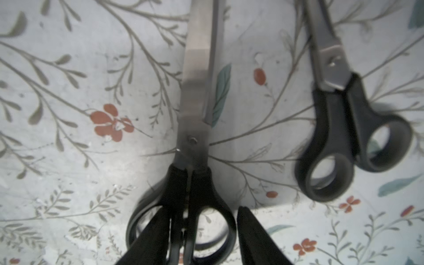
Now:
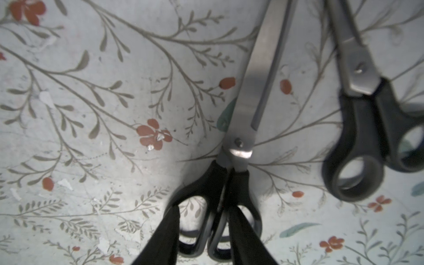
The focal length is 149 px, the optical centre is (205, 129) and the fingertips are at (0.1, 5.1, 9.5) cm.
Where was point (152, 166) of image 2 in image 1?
[111, 160]
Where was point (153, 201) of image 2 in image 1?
[112, 202]
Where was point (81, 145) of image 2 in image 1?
[19, 132]
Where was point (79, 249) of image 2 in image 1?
[19, 262]
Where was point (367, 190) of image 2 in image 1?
[338, 190]
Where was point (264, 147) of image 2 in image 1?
[237, 142]
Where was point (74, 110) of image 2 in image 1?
[8, 87]
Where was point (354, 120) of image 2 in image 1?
[327, 117]
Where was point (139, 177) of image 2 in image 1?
[94, 174]
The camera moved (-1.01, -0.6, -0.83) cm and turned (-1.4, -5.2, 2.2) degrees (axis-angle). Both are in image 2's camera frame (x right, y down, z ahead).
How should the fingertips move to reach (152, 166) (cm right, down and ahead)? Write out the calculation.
Same point in image 1: (111, 160)
Lens distortion: small
With the camera's turn undone = (111, 160) rotated by (1.4, 5.2, -2.2) degrees = (130, 158)
Disparity in x = 130 - 152 = -22 px
Pixels from centre = 130 - 205 = -75 px
Depth = (focal length * move right - pixels from centre * move ahead) / disparity = (149 * (-1.01) - (-75) * (-0.83)) / (-22) = (-150.49 - 62.25) / (-22) = -212.74 / (-22) = 9.7 cm
Right of the camera ~ -3.4 cm
Down from the camera ~ 2.2 cm
Offset = (right, down, depth) - fingertips = (-3.4, 2.2, 9.7) - (0.1, 5.1, 9.5) = (-3.5, -2.9, 0.2) cm
Between the fingers? no
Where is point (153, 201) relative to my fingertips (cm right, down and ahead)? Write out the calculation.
Same point in image 1: (112, 202)
Lens distortion: small
With the camera's turn undone = (112, 202) rotated by (1.4, 5.2, -2.2) degrees = (133, 197)
Disparity in x = 133 - 153 = -20 px
Pixels from centre = 133 - 205 = -72 px
Depth = (focal length * move right - pixels from centre * move ahead) / disparity = (149 * (-1.01) - (-72) * (-0.83)) / (-20) = (-150.49 - 59.76) / (-20) = -210.25 / (-20) = 10.5 cm
Right of the camera ~ -3.7 cm
Down from the camera ~ 4.7 cm
Offset = (right, down, depth) - fingertips = (-3.7, 4.7, 10.5) - (0.1, 5.1, 9.5) = (-3.8, -0.4, 1.0) cm
Between the fingers? maybe
